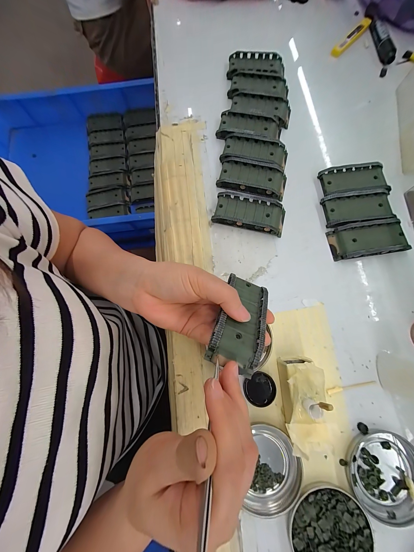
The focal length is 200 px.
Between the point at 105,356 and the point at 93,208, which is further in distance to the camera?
the point at 93,208

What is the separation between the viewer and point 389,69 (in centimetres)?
34.9

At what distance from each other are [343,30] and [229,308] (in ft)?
1.883

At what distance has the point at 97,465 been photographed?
0.178 meters

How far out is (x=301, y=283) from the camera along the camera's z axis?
0.266 meters

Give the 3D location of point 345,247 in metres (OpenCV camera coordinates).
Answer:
(0.183, -0.038, 0.265)

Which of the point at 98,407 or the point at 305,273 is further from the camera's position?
the point at 305,273

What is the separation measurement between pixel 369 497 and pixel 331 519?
0.154 feet

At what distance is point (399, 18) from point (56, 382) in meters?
0.750

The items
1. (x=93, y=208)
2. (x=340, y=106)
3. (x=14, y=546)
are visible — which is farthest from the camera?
(x=93, y=208)

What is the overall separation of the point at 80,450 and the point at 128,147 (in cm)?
60.2

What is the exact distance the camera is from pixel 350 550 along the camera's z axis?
19.2 cm

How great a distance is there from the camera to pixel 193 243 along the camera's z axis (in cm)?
27.4

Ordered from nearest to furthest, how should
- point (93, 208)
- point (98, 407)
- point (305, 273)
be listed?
point (98, 407) < point (305, 273) < point (93, 208)

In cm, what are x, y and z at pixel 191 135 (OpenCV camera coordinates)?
(-2.5, -22.8, 32.7)

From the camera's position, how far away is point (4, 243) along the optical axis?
0.159 meters

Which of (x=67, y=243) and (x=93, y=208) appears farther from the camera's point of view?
(x=93, y=208)

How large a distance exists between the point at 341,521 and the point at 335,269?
10.38 inches

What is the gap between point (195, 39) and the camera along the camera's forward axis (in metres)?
0.518

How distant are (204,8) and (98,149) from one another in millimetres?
370

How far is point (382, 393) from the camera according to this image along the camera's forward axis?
233mm

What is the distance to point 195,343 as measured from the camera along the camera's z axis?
24.8 centimetres

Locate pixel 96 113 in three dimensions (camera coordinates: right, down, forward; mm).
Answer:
(-288, -423, 525)
